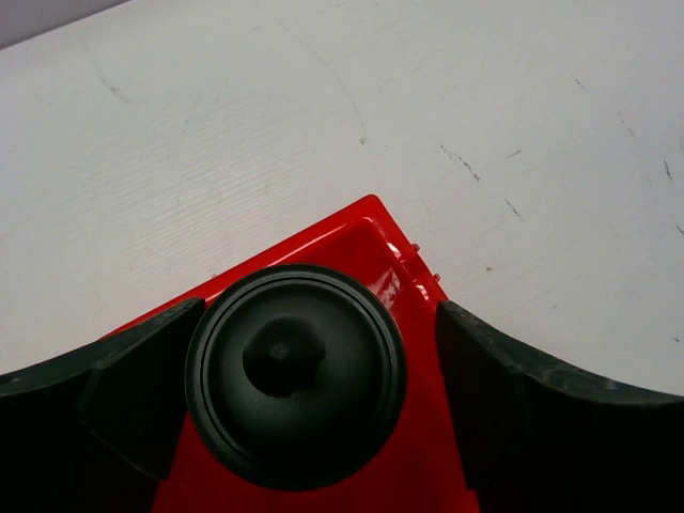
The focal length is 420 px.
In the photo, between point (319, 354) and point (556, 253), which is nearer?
point (319, 354)

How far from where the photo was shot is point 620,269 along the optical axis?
0.796ft

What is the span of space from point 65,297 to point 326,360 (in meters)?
0.194

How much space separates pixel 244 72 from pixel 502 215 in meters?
0.191

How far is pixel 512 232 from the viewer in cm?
24.8

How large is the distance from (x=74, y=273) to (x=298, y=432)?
0.643ft

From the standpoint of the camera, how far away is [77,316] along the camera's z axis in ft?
0.749

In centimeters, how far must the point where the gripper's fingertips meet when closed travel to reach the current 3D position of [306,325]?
4.4

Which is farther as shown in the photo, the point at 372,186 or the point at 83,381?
the point at 372,186

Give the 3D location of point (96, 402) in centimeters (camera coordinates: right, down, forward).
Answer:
(-4.9, 2.9, 8.5)

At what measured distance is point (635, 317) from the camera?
23.4 centimetres

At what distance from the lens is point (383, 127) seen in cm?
26.7

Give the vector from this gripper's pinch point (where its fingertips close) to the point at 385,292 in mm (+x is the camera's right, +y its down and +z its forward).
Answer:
(26, -4, 22)

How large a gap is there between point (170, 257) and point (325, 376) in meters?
0.165

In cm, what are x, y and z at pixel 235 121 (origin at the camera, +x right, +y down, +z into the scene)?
(-6.3, -8.9, 26.7)

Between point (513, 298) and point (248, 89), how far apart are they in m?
0.210

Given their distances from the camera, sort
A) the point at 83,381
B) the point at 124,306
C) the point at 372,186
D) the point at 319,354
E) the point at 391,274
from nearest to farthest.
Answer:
1. the point at 83,381
2. the point at 319,354
3. the point at 391,274
4. the point at 124,306
5. the point at 372,186

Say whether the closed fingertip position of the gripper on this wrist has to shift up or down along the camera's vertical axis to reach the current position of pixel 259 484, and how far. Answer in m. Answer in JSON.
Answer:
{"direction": "down", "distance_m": 0.038}

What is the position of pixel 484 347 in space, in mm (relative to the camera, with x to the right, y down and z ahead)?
(35, 20, 98)

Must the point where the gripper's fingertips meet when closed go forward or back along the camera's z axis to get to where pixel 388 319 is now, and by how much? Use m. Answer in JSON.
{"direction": "back", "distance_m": 0.035}

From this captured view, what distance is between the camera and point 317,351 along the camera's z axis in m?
0.104

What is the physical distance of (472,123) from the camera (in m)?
0.270

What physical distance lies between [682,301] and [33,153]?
1.300ft

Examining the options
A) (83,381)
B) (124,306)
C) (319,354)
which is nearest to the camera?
(83,381)

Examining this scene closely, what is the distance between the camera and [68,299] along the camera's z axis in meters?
0.231

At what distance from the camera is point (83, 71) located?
27.5 cm

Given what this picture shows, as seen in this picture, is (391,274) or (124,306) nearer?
(391,274)
